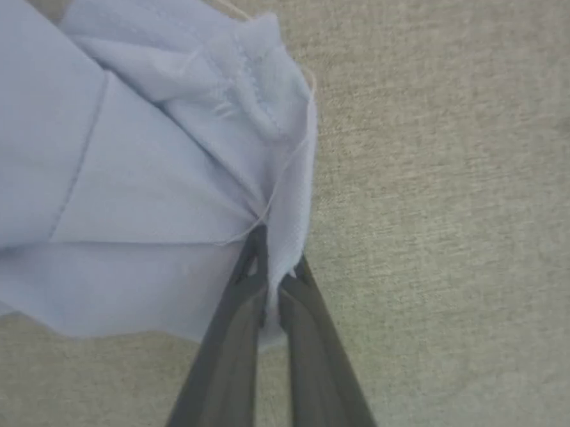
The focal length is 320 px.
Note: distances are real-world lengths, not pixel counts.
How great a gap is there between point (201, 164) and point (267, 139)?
20 mm

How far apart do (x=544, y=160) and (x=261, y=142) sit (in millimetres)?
91

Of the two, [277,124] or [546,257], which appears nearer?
[277,124]

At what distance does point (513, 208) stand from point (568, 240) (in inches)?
0.95

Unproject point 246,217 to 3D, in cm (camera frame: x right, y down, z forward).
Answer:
(-1.1, 0.1, 9.5)

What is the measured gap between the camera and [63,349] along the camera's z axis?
0.105 meters

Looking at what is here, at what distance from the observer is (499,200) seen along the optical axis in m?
0.106

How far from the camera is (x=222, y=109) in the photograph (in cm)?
8.6

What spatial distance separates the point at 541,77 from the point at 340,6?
68 millimetres

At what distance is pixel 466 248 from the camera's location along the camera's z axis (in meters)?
0.107

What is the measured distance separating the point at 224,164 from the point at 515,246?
0.099 metres

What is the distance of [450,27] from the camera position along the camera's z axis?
95 mm

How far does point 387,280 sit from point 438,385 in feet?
0.147

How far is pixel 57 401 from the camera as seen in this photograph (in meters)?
0.108

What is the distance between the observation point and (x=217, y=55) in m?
0.080

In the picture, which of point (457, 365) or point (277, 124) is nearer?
point (277, 124)

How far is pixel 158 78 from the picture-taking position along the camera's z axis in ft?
0.262

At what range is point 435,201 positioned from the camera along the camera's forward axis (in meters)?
0.103

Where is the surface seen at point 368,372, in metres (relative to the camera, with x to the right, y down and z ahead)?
(0.029, 0.055, 0.112)

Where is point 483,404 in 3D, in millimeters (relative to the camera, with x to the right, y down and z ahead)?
(73, 70, 120)

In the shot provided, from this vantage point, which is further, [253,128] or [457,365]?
[457,365]
